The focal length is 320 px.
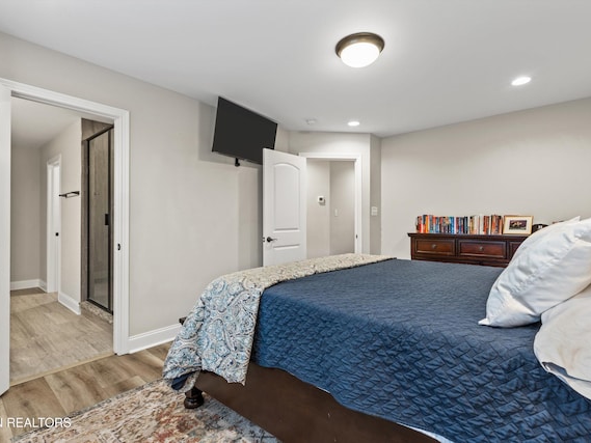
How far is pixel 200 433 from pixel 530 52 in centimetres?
325

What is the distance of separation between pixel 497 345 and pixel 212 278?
2.91m

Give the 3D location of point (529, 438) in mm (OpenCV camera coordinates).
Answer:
(613, 569, 809)

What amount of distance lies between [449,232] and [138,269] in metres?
3.44

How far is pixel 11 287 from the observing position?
5373mm

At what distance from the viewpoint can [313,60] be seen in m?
2.45

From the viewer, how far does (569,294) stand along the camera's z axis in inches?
36.0

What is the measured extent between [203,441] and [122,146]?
2.27m

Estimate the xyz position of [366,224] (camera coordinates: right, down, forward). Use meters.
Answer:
(0.98, 0.04, 4.39)

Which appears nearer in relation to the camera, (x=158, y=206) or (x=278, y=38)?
(x=278, y=38)

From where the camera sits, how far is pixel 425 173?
14.0ft

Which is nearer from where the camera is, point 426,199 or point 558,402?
point 558,402

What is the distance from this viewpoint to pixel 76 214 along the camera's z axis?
416cm

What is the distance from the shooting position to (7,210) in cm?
214

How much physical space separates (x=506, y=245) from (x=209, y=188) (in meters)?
3.20

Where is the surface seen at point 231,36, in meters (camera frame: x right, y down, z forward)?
(-0.43, -1.24, 2.16)

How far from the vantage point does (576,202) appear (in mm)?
3204

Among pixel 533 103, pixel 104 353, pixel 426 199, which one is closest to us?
pixel 104 353

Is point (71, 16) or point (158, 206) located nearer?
point (71, 16)

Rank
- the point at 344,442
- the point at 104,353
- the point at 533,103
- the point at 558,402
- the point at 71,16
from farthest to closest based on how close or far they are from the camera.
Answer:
the point at 533,103, the point at 104,353, the point at 71,16, the point at 344,442, the point at 558,402

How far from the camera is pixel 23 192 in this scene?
5479 millimetres

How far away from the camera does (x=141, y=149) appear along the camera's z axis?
9.38 feet

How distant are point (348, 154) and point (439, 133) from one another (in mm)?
1222
